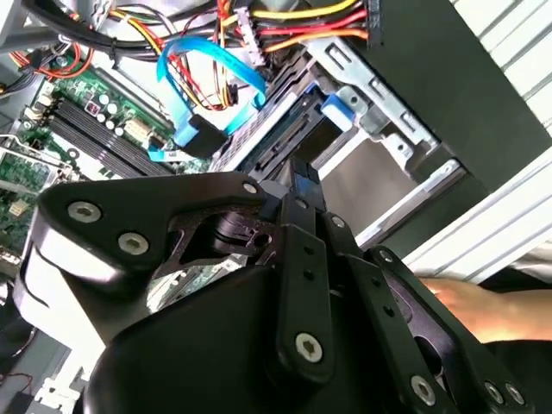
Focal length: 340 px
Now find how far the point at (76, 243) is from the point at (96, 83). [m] 0.283
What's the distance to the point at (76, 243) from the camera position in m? 0.065
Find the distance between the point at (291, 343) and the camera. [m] 0.063
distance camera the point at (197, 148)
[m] 0.123
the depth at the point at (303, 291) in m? 0.078
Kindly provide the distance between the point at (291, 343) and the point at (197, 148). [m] 0.082
